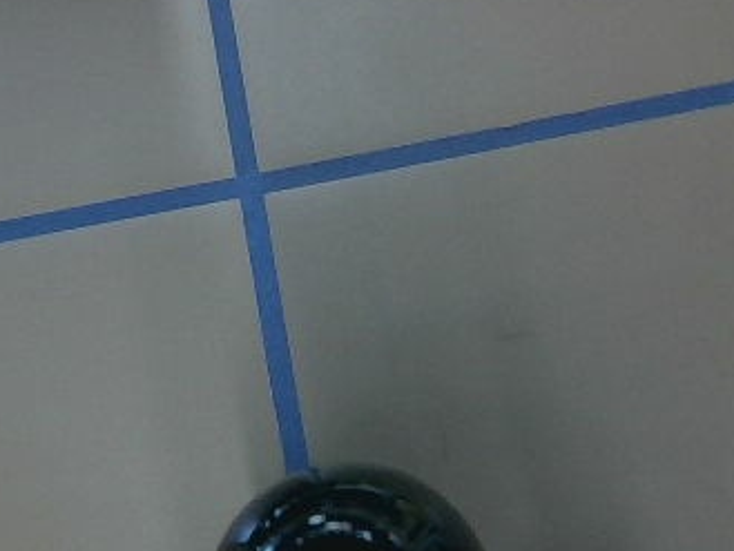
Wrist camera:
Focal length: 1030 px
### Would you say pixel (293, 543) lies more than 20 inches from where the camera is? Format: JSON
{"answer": false}

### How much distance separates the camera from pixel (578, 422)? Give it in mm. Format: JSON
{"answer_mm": 413}

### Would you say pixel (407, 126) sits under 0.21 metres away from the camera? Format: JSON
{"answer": false}

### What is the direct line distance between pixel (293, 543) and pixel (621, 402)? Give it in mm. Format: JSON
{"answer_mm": 214}

